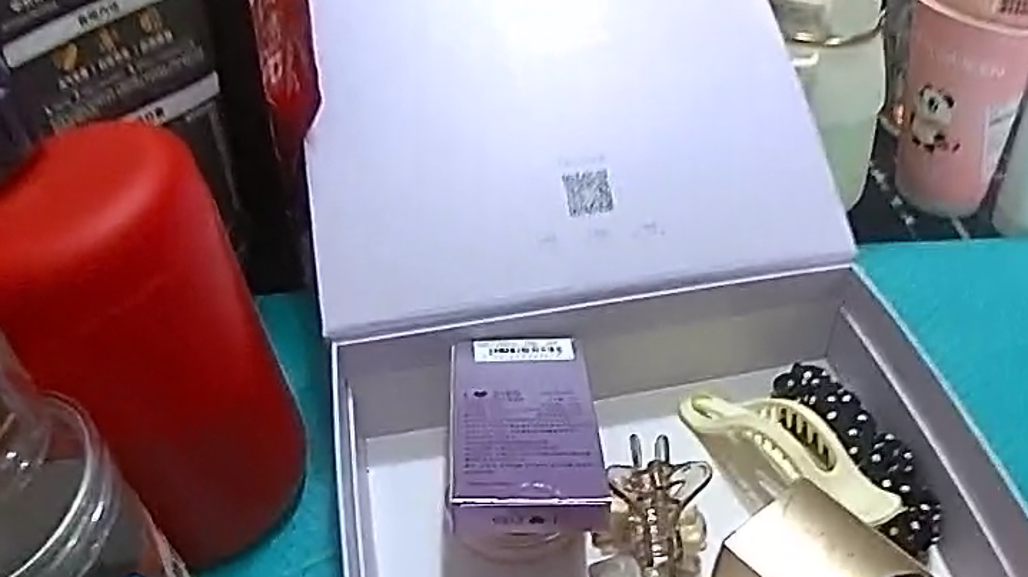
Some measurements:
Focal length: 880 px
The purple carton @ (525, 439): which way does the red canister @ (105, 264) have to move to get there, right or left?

right

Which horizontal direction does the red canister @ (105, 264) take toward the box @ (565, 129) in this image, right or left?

right

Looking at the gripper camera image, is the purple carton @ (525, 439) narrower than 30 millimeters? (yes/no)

no

